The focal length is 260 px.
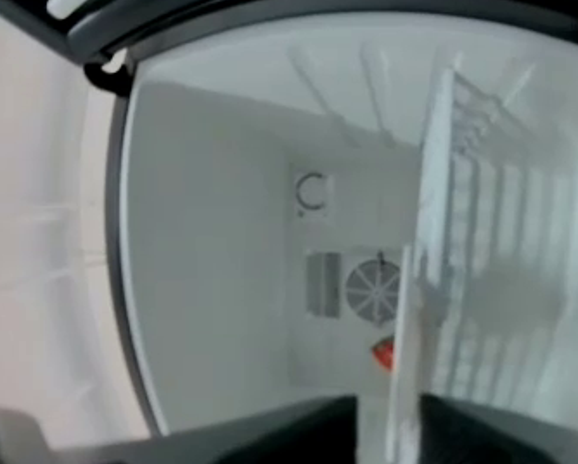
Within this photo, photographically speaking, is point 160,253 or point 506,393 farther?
point 506,393

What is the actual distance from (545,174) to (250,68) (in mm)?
332

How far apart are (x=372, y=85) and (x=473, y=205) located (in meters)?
0.200

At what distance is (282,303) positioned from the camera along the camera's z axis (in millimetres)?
358

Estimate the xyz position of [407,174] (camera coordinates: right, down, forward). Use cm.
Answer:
(13.6, -7.3, 28.9)

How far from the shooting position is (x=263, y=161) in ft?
0.995

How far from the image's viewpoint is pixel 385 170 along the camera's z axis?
0.984ft

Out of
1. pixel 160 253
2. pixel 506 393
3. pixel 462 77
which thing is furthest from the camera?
pixel 506 393

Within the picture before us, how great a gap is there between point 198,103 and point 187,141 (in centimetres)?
2.9

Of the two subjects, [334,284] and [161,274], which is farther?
[334,284]

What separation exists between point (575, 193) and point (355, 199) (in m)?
0.286

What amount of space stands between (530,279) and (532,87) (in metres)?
0.248

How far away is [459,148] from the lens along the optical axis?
0.776 feet

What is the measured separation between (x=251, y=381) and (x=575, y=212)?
453 millimetres

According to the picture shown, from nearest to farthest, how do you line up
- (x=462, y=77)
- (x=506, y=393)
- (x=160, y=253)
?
(x=462, y=77) → (x=160, y=253) → (x=506, y=393)

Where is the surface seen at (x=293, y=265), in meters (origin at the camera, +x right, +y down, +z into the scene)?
(0.005, 0.044, 0.352)

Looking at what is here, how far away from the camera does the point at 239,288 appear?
278 mm

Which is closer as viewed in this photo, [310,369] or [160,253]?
[160,253]

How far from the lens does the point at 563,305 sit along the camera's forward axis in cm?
19.7

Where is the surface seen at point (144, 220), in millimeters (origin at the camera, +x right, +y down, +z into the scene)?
(-100, -9, 186)

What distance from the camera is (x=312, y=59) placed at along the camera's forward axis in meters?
0.143

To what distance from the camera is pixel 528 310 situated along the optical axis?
0.735 feet

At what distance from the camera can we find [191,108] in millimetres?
200
